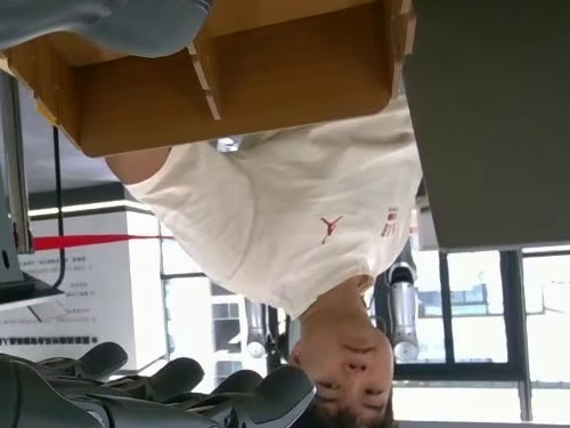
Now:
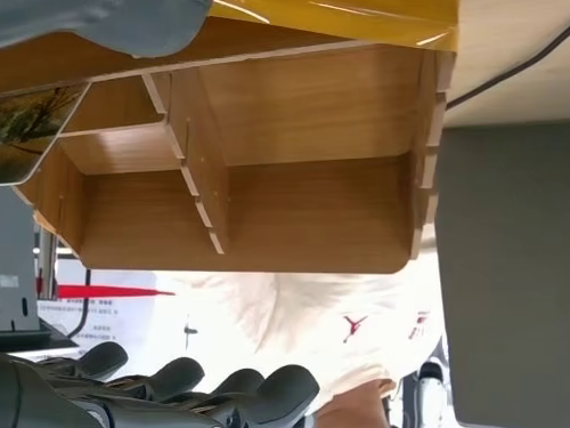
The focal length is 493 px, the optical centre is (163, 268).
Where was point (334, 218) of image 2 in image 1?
[319, 71]
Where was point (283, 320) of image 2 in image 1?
[263, 228]
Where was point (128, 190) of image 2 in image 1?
[118, 76]
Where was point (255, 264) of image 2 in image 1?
[250, 125]
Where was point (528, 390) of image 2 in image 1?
[500, 214]
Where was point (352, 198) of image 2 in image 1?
[333, 49]
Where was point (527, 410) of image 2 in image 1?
[500, 230]
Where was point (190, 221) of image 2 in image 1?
[184, 96]
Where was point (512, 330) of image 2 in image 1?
[482, 167]
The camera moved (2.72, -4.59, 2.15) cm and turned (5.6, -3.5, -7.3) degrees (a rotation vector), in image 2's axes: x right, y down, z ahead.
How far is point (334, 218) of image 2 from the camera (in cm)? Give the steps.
In image 1: (319, 71)
Lens distortion: small
With the camera's turn undone = (319, 71) rotated by (-5.6, 3.5, 7.3) degrees = (368, 144)
Parallax in y = 144 − 218 = -74 px
Pixels from centre = 144 − 268 = -124 px
Depth = (focal length × move down − pixels from centre × move ahead) / parallax = (493 × (-4.59) − (-124) × 2.15) / (-74) = (-2262.87 − (-266.6)) / (-74) = -1996.27 / (-74) = 27.0 cm
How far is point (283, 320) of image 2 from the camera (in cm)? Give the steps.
In image 1: (263, 228)
Lens distortion: small
With the camera's turn undone = (263, 228) rotated by (-5.6, 3.5, 7.3) degrees = (296, 291)
Parallax in y = 291 − 320 = -29 px
Pixels from centre = 291 − 268 = 23 px
Depth = (focal length × move down − pixels from centre × move ahead) / parallax = (493 × (-4.59) − 23 × 2.15) / (-29) = (-2262.87 − 49.45) / (-29) = -2312.32 / (-29) = 79.7 cm
